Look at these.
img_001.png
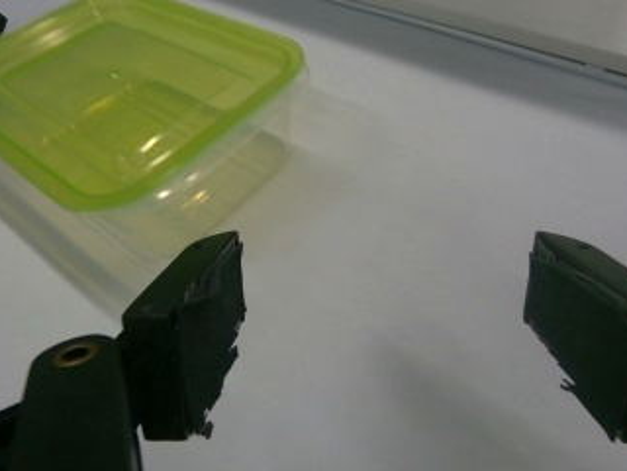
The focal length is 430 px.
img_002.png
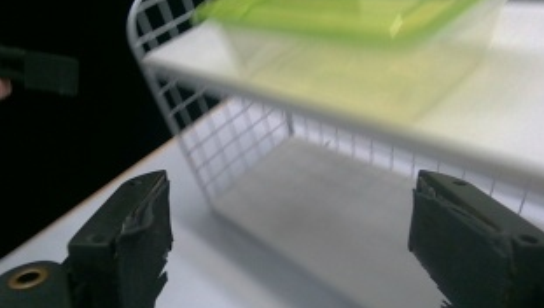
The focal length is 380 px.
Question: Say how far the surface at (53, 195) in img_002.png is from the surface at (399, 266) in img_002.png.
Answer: 100.9 cm

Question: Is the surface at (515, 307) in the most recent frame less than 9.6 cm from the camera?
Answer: yes

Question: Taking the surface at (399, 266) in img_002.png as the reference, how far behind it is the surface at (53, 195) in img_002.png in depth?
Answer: 70.1 cm

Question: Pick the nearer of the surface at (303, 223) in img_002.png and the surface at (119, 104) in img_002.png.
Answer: the surface at (303, 223) in img_002.png

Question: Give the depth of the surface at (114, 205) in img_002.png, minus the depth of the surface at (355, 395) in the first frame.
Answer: -6.4 cm

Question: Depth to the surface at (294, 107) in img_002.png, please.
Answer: 24.0 cm

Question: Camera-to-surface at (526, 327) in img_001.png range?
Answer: 14.8 cm

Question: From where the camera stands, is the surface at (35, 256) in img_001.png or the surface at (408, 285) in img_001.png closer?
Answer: the surface at (408, 285) in img_001.png

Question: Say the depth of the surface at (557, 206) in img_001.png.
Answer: 17.7 cm

